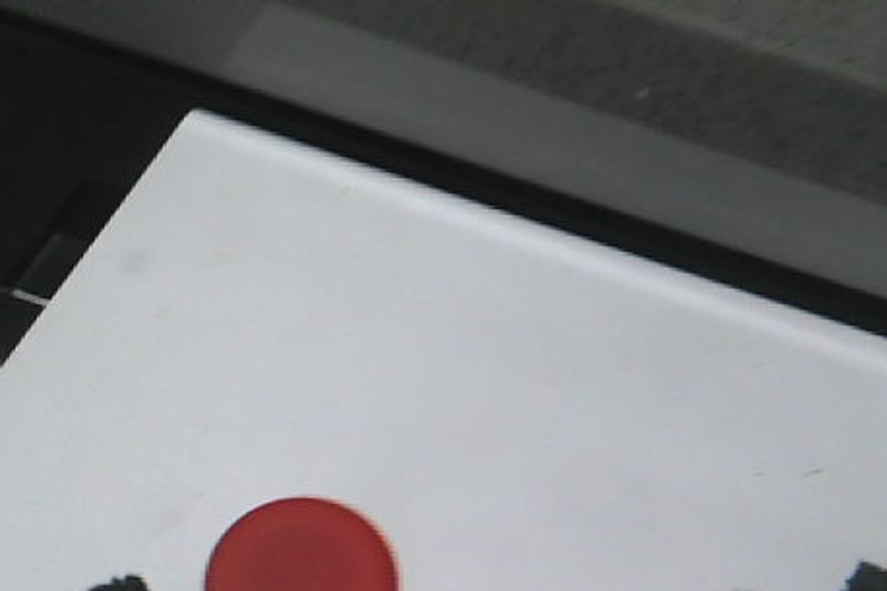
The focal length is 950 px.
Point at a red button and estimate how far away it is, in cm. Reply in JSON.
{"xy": [303, 582], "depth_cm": 19.0}
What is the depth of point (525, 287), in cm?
33.2
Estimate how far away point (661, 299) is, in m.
0.337
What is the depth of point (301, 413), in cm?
29.4
